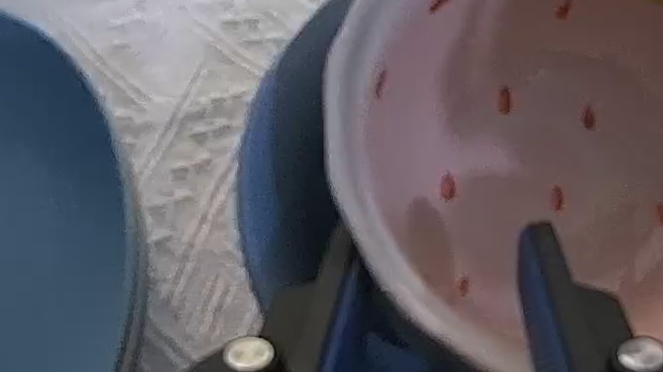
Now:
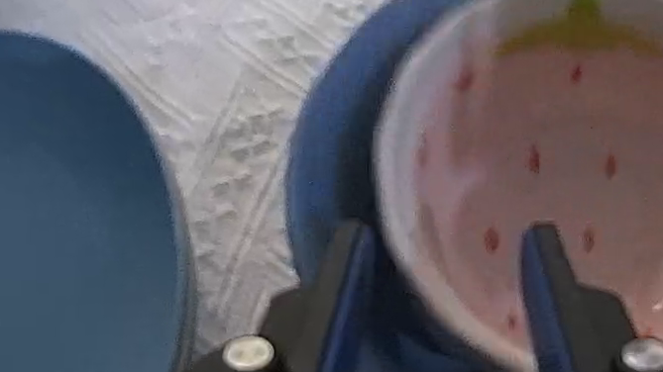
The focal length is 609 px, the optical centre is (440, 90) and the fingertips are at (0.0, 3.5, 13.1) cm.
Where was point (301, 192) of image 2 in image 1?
[259, 176]
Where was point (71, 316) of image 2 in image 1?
[25, 302]
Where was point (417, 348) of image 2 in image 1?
[382, 346]
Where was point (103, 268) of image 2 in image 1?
[57, 253]
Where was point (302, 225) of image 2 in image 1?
[259, 210]
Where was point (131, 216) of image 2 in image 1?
[86, 199]
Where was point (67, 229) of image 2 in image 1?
[24, 211]
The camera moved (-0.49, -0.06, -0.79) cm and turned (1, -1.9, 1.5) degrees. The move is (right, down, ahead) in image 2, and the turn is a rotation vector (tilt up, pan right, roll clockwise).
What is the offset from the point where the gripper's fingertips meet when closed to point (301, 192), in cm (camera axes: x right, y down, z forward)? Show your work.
Match in image 1: (259, 176)
Lens distortion: too large to triangulate
Depth by eye ~ 13.7 cm
Right of the camera = (x - centre x) * depth / focal length = (301 - 440) * 13.7 / 609 = -3.1 cm
Down from the camera = (y - centre y) * depth / focal length = (192 - 90) * 13.7 / 609 = 2.3 cm
Offset = (right, down, depth) - fingertips = (-3.1, 2.3, 13.7) - (0.0, 3.5, 13.1) = (-3.1, -1.2, 0.6) cm
Between the fingers? maybe
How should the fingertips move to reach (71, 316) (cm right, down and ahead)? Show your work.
Match in image 1: (25, 302)
Lens distortion: too large to triangulate
Depth by eye ~ 16.8 cm
Right of the camera ~ -12.5 cm
Down from the camera ~ 7.7 cm
Offset = (right, down, depth) - fingertips = (-12.5, 7.7, 16.8) - (0.0, 3.5, 13.1) = (-12.5, 4.2, 3.7) cm
Between the fingers? no
